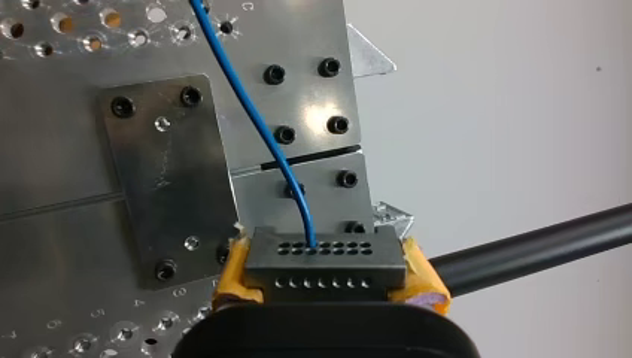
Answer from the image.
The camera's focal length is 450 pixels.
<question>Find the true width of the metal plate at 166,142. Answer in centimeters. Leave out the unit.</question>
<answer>4.8</answer>
